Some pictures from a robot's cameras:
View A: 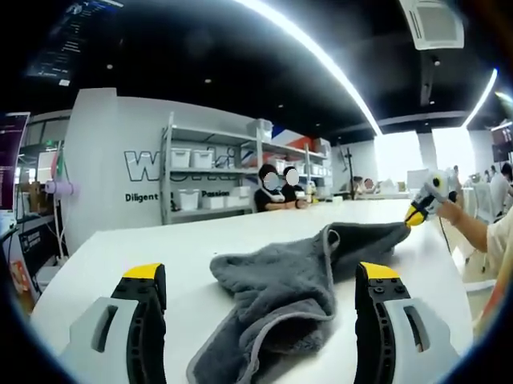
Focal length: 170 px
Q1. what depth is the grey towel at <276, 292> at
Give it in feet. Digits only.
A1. 0.5

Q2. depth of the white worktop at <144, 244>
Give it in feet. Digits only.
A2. 1.6

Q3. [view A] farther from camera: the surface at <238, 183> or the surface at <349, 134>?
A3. surface at <349, 134>

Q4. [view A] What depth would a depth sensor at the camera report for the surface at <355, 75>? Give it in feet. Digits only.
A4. 7.1

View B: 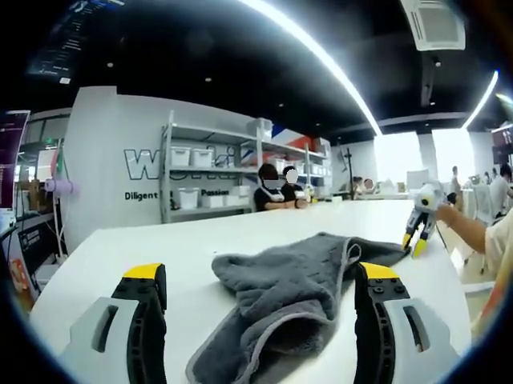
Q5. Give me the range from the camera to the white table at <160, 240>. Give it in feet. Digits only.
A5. 1.8

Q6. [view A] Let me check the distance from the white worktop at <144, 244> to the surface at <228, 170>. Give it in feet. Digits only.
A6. 6.3

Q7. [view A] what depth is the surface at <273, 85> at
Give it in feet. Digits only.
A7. 8.5

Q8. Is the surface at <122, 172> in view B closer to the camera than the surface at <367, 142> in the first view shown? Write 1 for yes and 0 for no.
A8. 1

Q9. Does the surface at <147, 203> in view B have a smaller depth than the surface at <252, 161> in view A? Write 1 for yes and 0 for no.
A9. 1

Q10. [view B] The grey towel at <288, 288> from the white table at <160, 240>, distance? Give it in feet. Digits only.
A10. 1.8

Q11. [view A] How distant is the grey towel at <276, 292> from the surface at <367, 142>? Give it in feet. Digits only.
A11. 20.6

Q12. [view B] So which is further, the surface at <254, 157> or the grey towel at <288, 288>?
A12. surface at <254, 157>

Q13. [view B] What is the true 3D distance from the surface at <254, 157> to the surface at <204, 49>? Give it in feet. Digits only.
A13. 7.5

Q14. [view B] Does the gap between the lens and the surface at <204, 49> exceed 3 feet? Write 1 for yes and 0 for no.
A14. 1

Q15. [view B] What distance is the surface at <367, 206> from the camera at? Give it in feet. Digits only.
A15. 3.9

